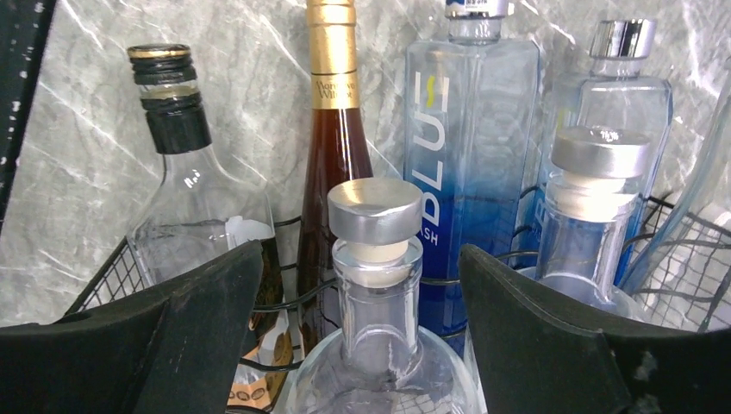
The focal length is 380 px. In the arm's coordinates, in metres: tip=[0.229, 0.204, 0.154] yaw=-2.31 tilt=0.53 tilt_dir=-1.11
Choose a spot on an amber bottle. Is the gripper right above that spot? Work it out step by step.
Amber bottle: pixel (339, 161)
Going straight down, the gripper lands at: (357, 252)
Error right in the image ~ 0.005 m, after correcting for the viewing angle (in raw pixels, the point is left of the landing spot)
Error up in the image ~ 0.011 m
Image right, in the arm's axes = (cos(yaw), sin(yaw)) = (cos(-2.31), sin(-2.31)) = (-0.674, -0.739)
Image up, in the arm's axes = (-sin(yaw), cos(yaw)) = (0.739, -0.674)
Move = error right * image right + error up * image up = 0.005 * (-0.674, -0.739) + 0.011 * (0.739, -0.674) = (0.005, -0.011) m
Target = tip + move = (0.229, 0.204) + (0.005, -0.011) = (0.234, 0.193) m
Length of the move = sqrt(0.005**2 + (-0.011)**2) = 0.012 m
Lined up (within 0.02 m)? 0.012 < 0.02, so yes
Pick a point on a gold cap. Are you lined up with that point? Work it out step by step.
Gold cap: pixel (156, 51)
Going straight down, the gripper lands at: (357, 252)
Error right in the image ~ -0.083 m
Error up in the image ~ 0.075 m
Image right, in the arm's axes = (cos(yaw), sin(yaw)) = (cos(-2.31), sin(-2.31)) = (-0.674, -0.739)
Image up, in the arm's axes = (-sin(yaw), cos(yaw)) = (0.739, -0.674)
Move = error right * image right + error up * image up = -0.083 * (-0.674, -0.739) + 0.075 * (0.739, -0.674) = (0.111, 0.011) m
Target = tip + move = (0.229, 0.204) + (0.111, 0.011) = (0.340, 0.215) m
Length of the move = sqrt(0.111**2 + 0.011**2) = 0.112 m
Lined up (within 0.02 m)? 0.112 >= 0.02, so no
